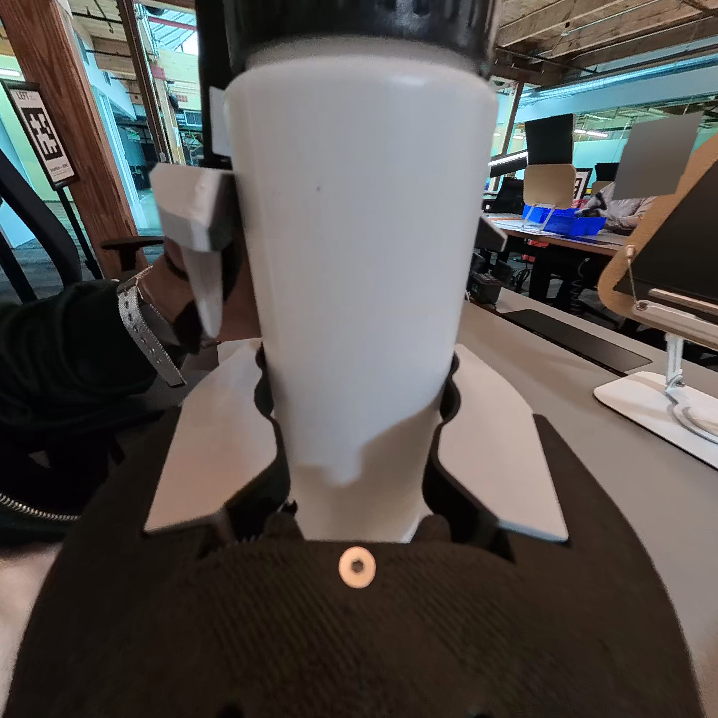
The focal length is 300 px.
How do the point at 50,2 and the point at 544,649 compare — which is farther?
the point at 50,2

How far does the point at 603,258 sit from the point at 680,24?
275.48 inches

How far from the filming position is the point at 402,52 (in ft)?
0.198

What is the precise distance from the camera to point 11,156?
3.938m

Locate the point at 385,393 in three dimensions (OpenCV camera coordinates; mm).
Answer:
(8, 11, 95)

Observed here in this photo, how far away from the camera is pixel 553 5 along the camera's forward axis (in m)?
4.780

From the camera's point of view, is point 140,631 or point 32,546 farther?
point 32,546

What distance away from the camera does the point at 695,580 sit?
234 mm

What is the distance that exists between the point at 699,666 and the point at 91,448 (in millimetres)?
530

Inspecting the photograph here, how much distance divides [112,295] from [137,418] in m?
0.159

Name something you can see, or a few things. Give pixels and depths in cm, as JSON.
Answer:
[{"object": "small shiny metal screw", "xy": [356, 567], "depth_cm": 5.3}]

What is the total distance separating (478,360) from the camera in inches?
4.48

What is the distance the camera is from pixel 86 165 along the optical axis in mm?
1302

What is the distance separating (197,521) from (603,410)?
50.6 cm

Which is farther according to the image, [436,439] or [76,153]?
[76,153]

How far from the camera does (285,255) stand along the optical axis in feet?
0.256

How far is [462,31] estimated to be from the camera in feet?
0.201

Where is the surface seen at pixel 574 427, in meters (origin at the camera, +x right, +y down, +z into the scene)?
(0.270, 0.086, 0.377)
